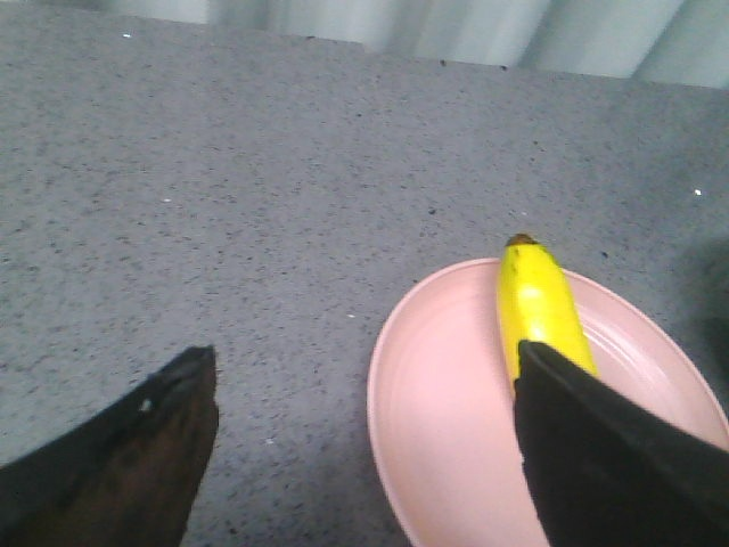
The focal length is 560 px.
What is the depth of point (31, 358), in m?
0.27
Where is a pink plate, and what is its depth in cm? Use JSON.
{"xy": [439, 398], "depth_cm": 29.6}
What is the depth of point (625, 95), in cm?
55.3
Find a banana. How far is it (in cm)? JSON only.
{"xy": [538, 312], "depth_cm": 28.1}
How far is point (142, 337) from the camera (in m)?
0.28
